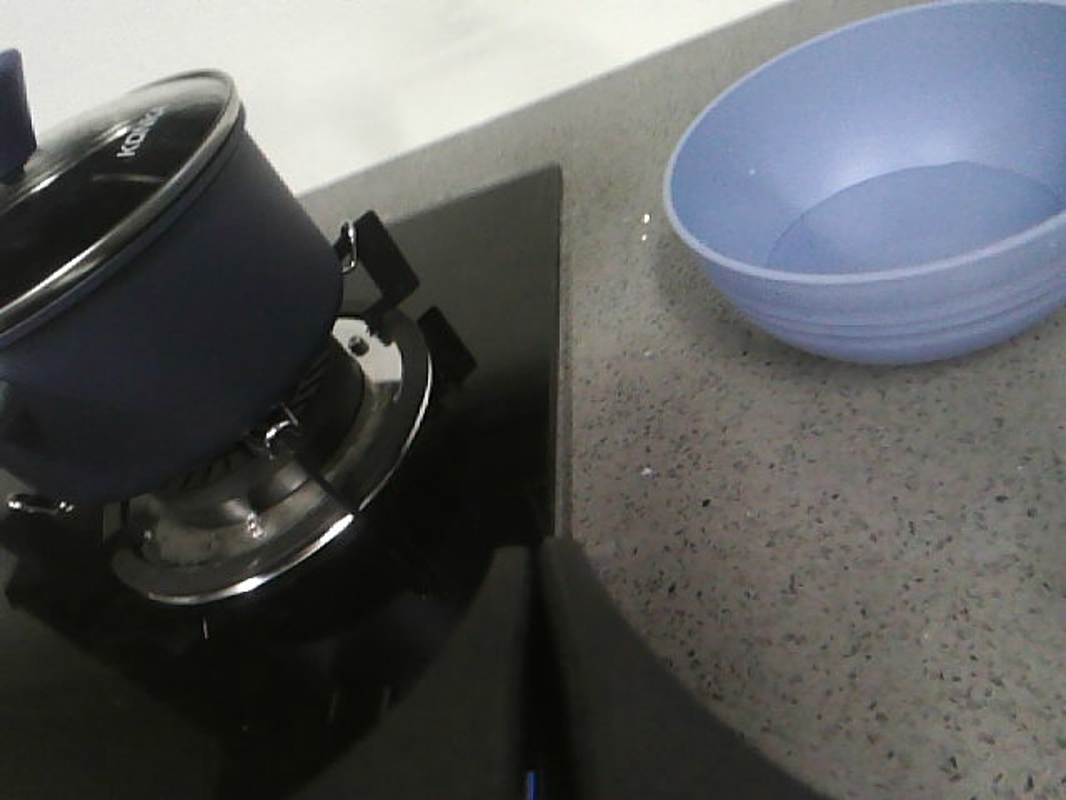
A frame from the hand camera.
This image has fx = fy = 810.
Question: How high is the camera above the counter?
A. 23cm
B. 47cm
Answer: A.

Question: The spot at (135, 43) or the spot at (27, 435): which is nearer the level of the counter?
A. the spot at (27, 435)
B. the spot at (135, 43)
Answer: A.

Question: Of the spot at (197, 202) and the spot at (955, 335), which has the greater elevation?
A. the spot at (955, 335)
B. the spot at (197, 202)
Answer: B.

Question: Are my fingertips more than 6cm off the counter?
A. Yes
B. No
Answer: A.

